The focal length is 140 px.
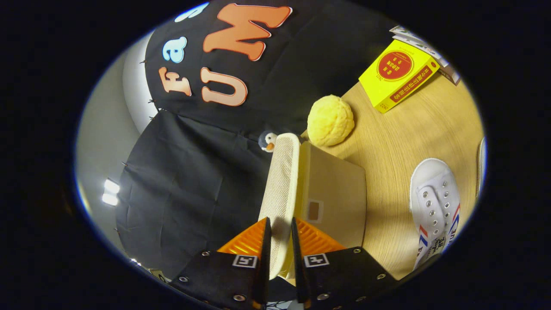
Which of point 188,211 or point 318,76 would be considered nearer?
point 318,76

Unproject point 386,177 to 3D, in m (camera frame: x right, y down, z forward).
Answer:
(0.219, 0.039, 0.233)

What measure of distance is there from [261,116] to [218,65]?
1.510ft

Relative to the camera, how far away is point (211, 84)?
2.060 feet

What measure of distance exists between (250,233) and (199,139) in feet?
3.463

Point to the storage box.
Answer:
[333,198]

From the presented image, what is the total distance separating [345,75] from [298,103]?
308 mm

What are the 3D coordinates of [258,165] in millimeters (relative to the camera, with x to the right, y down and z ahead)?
(-174, 43, 1066)

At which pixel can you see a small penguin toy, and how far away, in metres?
(267, 141), 0.584 metres

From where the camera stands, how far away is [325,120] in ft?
1.171

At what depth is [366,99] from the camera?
13.56 inches

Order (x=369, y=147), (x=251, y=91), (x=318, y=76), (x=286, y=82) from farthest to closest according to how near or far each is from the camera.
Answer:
(x=251, y=91) → (x=286, y=82) → (x=318, y=76) → (x=369, y=147)

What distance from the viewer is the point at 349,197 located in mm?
228

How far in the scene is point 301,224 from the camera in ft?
0.400

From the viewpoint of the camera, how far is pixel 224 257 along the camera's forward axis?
6.2 centimetres

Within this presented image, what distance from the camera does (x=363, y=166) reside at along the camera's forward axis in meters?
0.309

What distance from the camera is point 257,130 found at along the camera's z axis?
3.327 feet

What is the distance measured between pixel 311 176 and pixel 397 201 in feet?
0.606

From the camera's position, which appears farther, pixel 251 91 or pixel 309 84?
pixel 251 91

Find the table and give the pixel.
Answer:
[404, 137]

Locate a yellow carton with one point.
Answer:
(398, 75)
